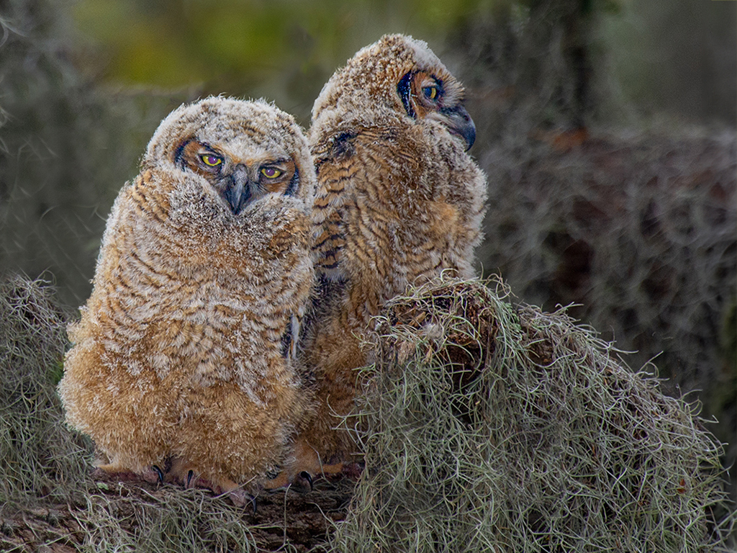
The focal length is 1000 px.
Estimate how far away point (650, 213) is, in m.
1.081
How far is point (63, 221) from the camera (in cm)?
92.9
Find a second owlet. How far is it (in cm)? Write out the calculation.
Pixel: (381, 212)
Opposite edges: (325, 471), (419, 40)
Size in pixels = √((419 − 325)² + (471 − 40)²) = 441 px
Physical size ≈ 36.0 cm
Distance from the camera = focal length × physical size ÷ size in pixels = 1000 × 36.0 ÷ 441 = 81.6 cm
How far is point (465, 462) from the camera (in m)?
0.745
